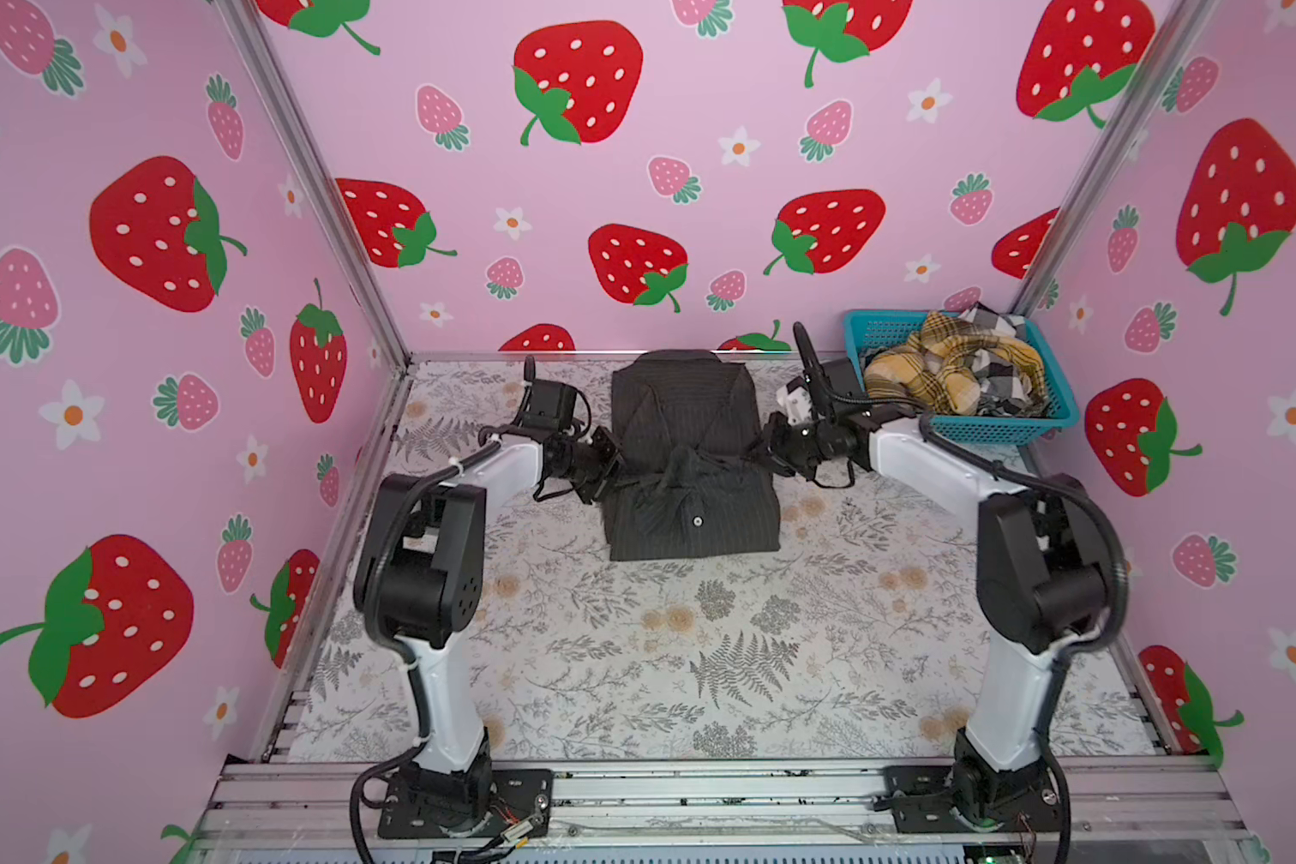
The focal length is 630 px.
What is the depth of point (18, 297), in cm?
53.3
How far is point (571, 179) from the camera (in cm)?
99.3
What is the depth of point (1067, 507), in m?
0.554
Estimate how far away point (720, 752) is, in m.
0.794
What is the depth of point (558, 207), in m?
1.032
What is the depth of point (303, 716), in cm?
82.2
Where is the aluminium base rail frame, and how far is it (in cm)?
(261, 825), 73.9 cm
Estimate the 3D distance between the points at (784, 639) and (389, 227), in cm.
90.8
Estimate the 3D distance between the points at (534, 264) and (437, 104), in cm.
29.3
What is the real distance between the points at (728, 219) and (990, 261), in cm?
47.7
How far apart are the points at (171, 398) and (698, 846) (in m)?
0.787
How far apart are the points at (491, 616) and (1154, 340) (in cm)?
101.1
